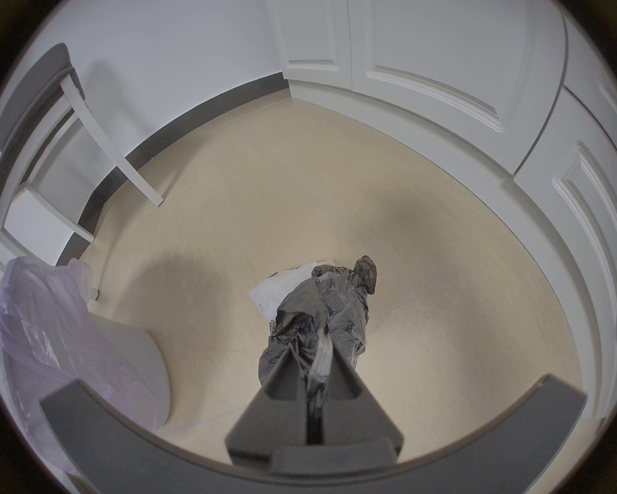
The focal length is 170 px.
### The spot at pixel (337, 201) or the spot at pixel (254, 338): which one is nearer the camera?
Between the spot at pixel (337, 201) and the spot at pixel (254, 338), the one closer to the camera is the spot at pixel (254, 338).

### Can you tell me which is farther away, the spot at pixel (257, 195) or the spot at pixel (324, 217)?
Looking at the spot at pixel (257, 195) and the spot at pixel (324, 217), the one further back is the spot at pixel (257, 195).

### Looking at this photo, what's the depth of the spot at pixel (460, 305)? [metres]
From where the picture was taken, the spot at pixel (460, 305) is about 0.170 m away.

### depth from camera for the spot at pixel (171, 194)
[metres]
The depth of the spot at pixel (171, 194) is 0.375 m.

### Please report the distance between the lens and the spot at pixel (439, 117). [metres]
From the viewpoint of this photo, the spot at pixel (439, 117) is 0.209 m away.

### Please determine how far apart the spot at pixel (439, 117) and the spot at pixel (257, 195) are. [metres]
The vector from the spot at pixel (439, 117) to the spot at pixel (257, 195) has a length of 0.368 m.

